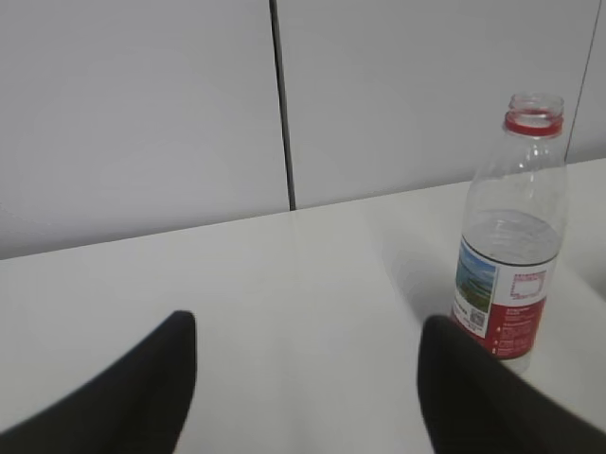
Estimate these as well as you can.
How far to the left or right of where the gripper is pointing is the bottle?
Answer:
126 millimetres right.
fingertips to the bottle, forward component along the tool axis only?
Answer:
165 millimetres.
